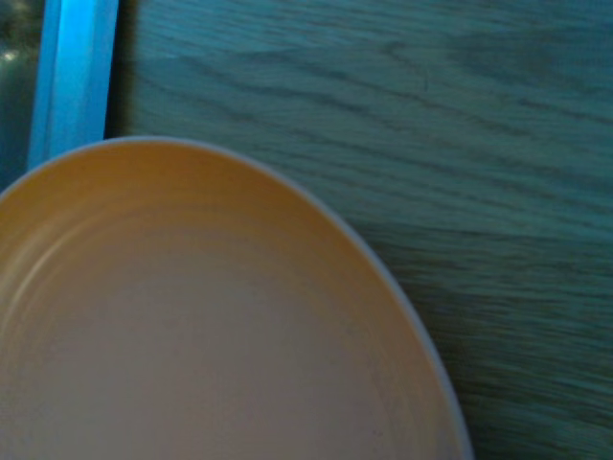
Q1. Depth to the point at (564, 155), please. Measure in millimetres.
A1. About 146 millimetres

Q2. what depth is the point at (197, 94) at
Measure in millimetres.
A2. About 202 millimetres

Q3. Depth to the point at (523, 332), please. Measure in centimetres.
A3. About 15.0 centimetres

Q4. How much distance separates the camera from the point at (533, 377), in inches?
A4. About 5.8 inches

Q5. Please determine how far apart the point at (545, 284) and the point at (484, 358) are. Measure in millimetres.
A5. About 26 millimetres

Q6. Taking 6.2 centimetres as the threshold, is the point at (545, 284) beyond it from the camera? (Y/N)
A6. Y

